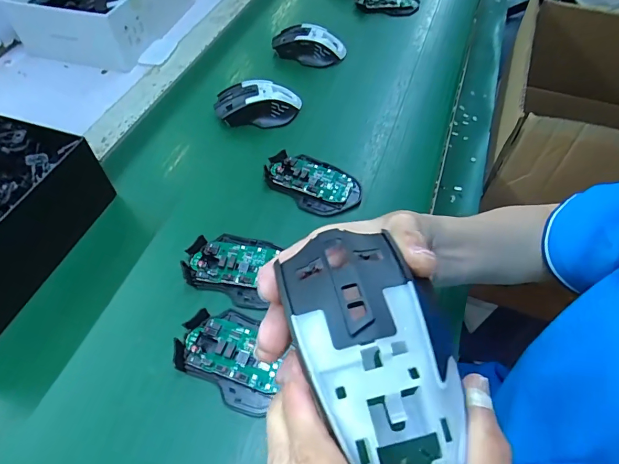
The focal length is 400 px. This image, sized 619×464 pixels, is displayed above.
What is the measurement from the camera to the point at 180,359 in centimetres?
34.2

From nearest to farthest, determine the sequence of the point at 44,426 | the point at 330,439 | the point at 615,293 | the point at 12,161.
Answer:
the point at 330,439
the point at 615,293
the point at 44,426
the point at 12,161

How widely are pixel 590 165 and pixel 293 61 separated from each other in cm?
42.5

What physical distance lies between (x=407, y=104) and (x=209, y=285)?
368mm

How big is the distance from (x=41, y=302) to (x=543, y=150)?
0.569m

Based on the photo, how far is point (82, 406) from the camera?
13.27 inches

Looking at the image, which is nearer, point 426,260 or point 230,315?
point 426,260

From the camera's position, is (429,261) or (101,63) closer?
(429,261)

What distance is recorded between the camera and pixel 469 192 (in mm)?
470

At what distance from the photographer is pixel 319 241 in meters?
0.197

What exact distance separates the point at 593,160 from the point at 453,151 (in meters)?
0.149

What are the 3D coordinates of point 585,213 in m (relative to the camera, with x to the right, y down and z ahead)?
(0.221, -0.015, 0.329)

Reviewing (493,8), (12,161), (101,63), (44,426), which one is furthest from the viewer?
(493,8)

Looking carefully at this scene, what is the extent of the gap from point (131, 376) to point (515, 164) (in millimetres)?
475

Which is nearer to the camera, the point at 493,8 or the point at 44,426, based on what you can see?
the point at 44,426

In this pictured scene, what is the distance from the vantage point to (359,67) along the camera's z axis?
605 millimetres

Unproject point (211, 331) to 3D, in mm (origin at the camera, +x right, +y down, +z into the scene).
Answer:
(-88, 88, 360)

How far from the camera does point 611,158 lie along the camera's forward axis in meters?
0.451

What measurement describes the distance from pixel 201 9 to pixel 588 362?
2.465 feet

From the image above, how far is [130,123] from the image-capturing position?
542 millimetres

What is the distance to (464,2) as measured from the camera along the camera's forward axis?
2.366ft

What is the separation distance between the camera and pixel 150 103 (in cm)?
56.9

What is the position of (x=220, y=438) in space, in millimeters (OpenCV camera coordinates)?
(-71, 163, 322)
